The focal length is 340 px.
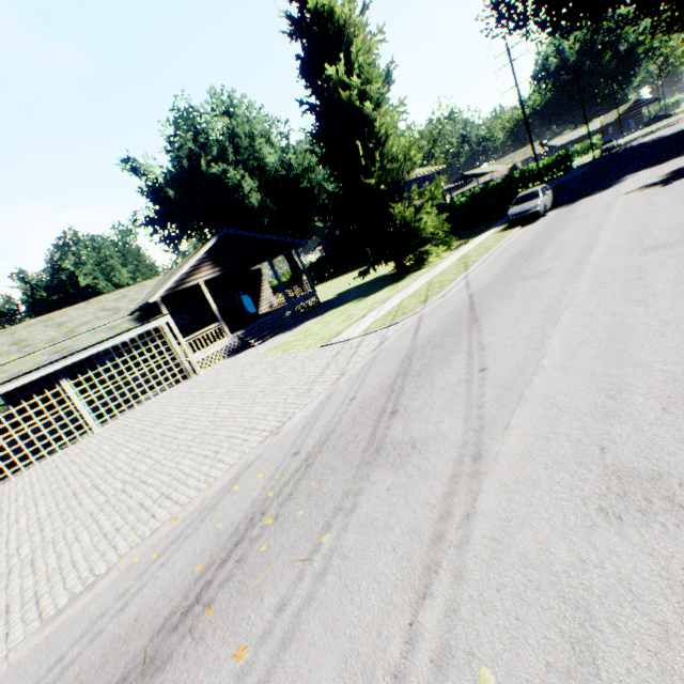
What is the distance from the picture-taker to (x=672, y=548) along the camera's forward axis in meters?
2.56

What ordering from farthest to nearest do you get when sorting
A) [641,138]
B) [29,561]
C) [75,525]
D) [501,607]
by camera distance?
[641,138]
[75,525]
[29,561]
[501,607]

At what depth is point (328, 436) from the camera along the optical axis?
6.29 meters

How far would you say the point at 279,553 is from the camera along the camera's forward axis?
4133 mm

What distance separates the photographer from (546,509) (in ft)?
10.7

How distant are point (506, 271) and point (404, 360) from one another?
642cm

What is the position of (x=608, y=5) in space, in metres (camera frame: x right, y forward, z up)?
(26.07, 33.44, 32.86)

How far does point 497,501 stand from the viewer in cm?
356

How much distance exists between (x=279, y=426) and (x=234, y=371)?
28.5 ft

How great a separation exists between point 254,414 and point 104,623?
195 inches

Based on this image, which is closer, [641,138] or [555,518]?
[555,518]

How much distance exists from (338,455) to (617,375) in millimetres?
4130

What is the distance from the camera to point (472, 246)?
2000 cm

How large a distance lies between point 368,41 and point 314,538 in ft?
78.4

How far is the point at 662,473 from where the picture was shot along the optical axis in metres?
3.12

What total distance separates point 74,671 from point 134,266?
7592 centimetres

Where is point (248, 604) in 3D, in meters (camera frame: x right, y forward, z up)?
(-0.99, 3.64, -2.79)

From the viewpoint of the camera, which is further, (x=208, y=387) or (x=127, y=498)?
(x=208, y=387)

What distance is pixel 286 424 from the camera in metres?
7.52

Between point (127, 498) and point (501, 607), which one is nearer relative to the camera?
point (501, 607)

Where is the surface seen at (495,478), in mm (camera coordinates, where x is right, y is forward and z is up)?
(1728, 3854, -1535)

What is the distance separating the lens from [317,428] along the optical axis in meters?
6.79

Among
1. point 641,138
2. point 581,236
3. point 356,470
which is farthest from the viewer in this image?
point 641,138
